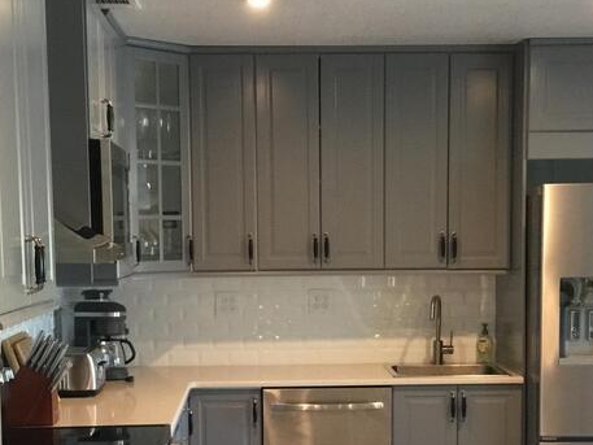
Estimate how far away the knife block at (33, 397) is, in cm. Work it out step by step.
Edges: (29, 367), (29, 427)
Physical size ≈ 21.4 cm
Size in pixels = 427 - 367 = 60 px
Focal length ≈ 1190 px
Depth = focal length × physical size / size in pixels = 1190 × 21.4 / 60 = 424.4 cm
